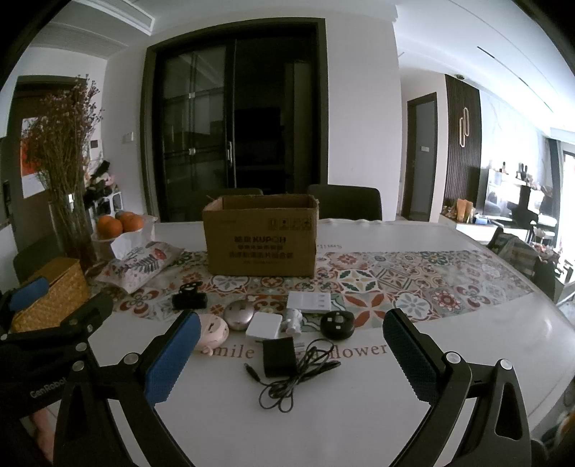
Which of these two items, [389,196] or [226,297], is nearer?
[226,297]

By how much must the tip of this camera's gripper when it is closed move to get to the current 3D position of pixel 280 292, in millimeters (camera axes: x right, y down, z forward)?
(-21, 51, 294)

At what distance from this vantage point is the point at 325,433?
174mm

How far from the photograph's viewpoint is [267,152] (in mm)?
1669

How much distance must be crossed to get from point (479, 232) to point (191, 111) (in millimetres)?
3430

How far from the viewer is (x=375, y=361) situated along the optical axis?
0.264 metres

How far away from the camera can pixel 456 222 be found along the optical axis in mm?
2077

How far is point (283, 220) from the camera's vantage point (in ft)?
1.362

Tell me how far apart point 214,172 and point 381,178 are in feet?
4.409

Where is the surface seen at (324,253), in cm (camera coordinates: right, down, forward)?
(8.9, 1.6, 58.0)

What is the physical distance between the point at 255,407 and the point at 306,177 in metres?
1.766

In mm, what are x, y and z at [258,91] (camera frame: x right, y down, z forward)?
(-263, -1255, 1448)

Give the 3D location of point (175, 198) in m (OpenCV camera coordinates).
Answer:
(-1.030, -0.435, 1.759)

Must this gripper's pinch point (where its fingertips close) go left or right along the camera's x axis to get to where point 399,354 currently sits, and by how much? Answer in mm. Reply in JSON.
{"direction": "right", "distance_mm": 50}

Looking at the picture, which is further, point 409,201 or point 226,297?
point 409,201

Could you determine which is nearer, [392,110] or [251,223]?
[251,223]

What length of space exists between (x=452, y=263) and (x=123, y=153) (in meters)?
2.369

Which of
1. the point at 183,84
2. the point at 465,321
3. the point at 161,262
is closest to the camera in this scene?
the point at 465,321

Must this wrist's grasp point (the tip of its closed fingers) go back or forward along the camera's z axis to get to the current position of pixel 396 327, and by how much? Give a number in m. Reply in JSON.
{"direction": "back", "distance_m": 0.037}

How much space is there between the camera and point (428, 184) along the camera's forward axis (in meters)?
2.829

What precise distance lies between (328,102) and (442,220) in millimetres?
2062

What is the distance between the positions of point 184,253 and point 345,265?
0.440 meters

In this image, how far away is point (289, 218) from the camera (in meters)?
0.414

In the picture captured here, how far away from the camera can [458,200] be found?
7.056ft

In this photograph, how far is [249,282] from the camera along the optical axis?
0.453m

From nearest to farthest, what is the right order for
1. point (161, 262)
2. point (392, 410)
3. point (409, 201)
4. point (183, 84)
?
point (392, 410) < point (161, 262) < point (183, 84) < point (409, 201)

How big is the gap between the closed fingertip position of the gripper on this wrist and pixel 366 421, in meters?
0.188
